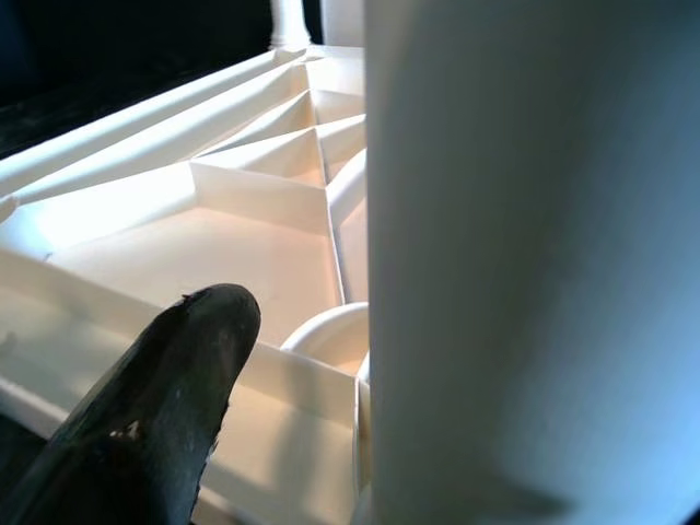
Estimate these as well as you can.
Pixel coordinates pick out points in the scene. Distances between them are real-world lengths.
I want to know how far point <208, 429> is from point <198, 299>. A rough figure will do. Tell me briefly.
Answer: Between point <208, 429> and point <198, 299>, the distance is 26 mm.
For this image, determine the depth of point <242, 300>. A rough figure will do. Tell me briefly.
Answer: The camera is separated from point <242, 300> by 97 mm.
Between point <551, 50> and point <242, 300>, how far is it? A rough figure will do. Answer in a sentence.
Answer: In the real scene, point <242, 300> and point <551, 50> are separated by 74 mm, point to point.
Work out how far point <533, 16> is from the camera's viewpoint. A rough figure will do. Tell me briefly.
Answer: The z-distance from the camera to point <533, 16> is 64 mm.
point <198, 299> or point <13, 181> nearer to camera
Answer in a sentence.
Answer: Out of point <198, 299> and point <13, 181>, closest to the camera is point <198, 299>.
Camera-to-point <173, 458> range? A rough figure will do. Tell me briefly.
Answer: Looking through the camera, point <173, 458> is about 61 mm away.
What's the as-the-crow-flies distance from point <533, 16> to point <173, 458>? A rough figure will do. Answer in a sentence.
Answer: The real-world distance between point <533, 16> and point <173, 458> is approximately 82 mm.
